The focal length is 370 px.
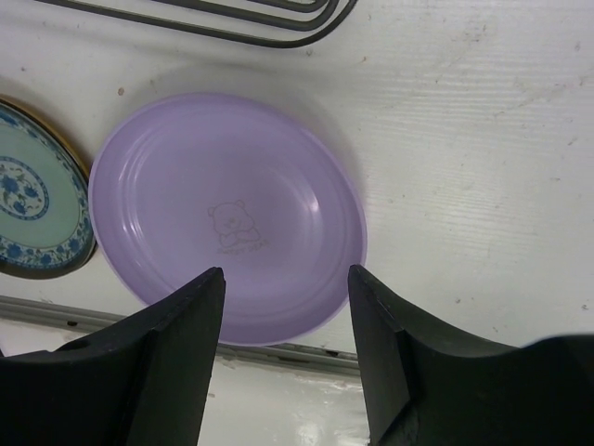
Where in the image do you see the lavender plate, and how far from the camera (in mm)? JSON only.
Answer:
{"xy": [226, 218], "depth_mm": 276}

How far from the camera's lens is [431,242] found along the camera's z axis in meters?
0.259

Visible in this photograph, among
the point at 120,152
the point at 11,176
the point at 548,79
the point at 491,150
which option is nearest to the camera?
the point at 548,79

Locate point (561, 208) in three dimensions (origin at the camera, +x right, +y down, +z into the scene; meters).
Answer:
(0.169, -0.011, 0.232)

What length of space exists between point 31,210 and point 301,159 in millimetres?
224

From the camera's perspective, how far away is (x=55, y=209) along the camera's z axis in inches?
11.34

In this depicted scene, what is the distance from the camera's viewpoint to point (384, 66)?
0.209 m

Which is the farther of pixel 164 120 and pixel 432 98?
pixel 164 120

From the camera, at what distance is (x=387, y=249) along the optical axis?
0.877ft

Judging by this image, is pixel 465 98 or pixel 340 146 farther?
pixel 340 146

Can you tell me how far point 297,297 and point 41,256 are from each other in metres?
0.222

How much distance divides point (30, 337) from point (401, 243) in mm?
393

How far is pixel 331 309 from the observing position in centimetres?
27.1

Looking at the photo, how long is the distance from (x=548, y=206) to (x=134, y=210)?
0.962ft

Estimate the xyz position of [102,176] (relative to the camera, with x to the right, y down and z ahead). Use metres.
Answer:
(-0.135, -0.034, 0.250)

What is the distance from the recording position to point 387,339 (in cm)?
8.4

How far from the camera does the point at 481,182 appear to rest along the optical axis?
9.15 inches

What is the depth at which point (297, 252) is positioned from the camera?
0.916ft
